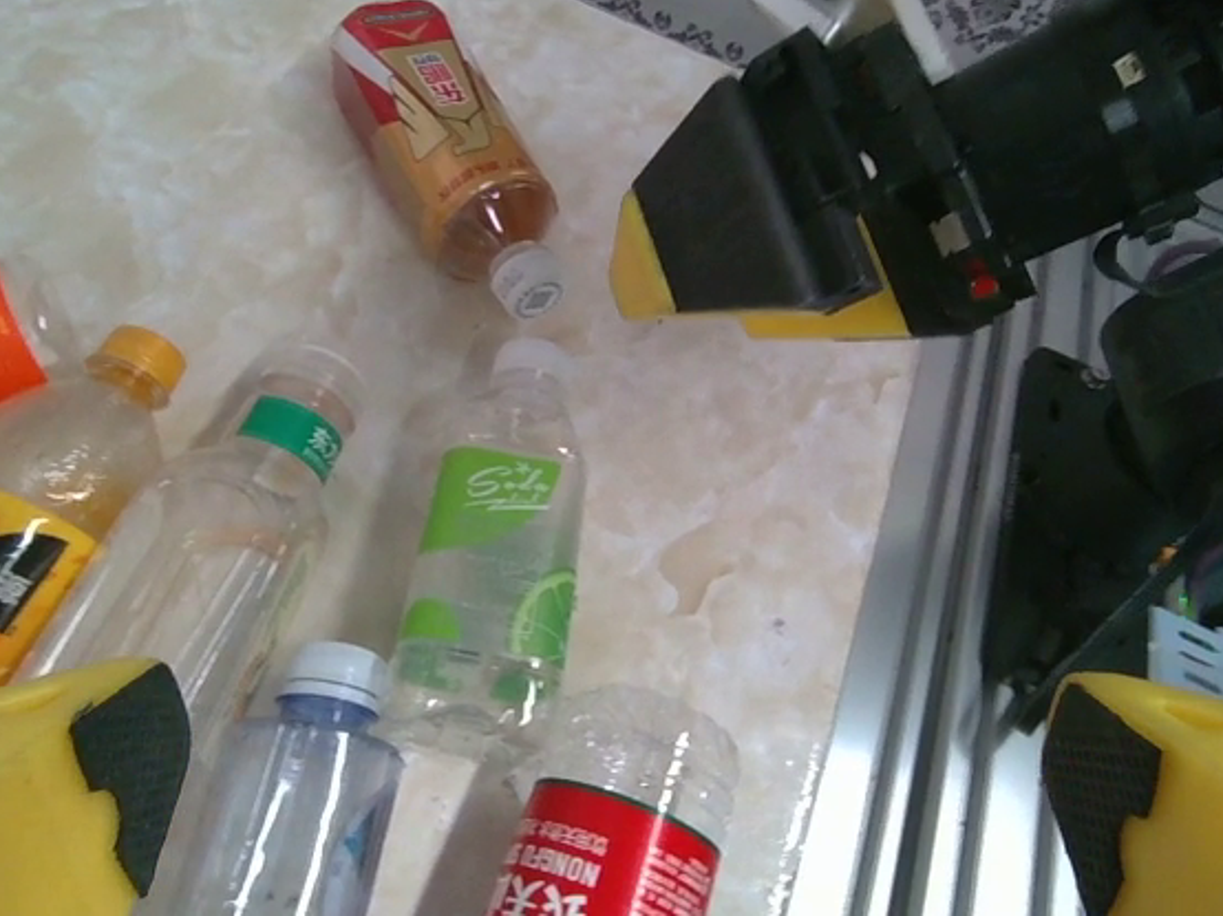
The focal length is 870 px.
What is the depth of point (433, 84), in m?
0.406
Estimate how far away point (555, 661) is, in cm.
28.1
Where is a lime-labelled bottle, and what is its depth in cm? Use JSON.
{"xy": [482, 641], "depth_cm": 27.4}
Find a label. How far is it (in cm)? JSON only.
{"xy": [594, 850], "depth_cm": 24.3}
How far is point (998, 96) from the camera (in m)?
0.217
